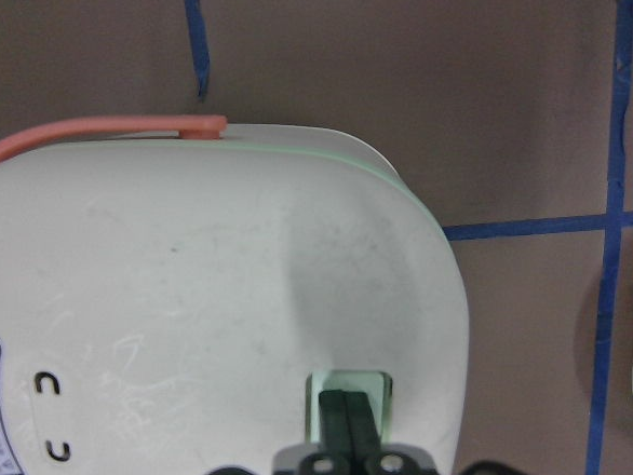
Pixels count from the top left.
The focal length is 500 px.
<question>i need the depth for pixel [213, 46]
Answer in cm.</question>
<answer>About 29.7 centimetres.</answer>
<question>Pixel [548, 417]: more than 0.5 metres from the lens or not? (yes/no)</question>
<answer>No.</answer>
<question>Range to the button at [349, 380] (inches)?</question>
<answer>About 5.8 inches.</answer>
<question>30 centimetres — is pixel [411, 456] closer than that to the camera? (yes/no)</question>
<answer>Yes.</answer>
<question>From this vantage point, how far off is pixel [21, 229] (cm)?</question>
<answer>About 14.3 centimetres.</answer>
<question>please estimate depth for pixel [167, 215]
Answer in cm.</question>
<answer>About 13.8 centimetres.</answer>
